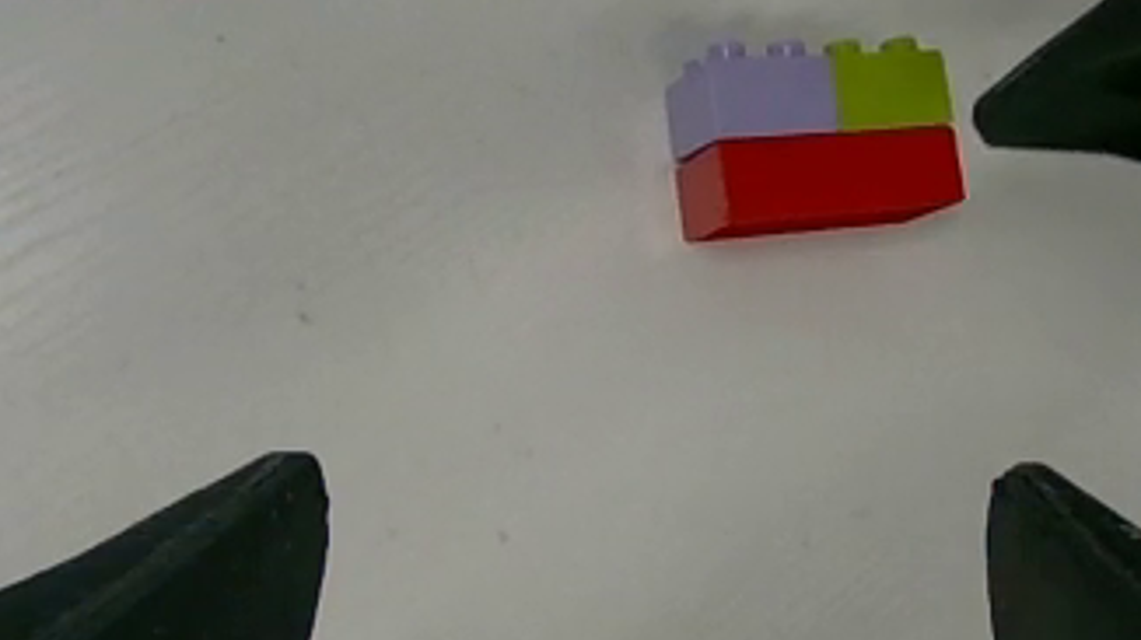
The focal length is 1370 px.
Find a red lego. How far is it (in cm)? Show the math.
Location: (768, 187)
Endpoints: (681, 194), (960, 168)
Span in the image = √((960 - 681)² + (194 - 168)²) = 280 px
True span ≈ 6.8 cm
Depth = focal length × true span / span in the image = 1370 × 6.8 / 280 = 33.3 cm
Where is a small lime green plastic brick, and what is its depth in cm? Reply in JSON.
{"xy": [894, 85], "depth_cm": 33.2}
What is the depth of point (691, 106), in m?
0.330
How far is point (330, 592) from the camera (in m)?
0.305
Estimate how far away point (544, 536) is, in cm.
32.3
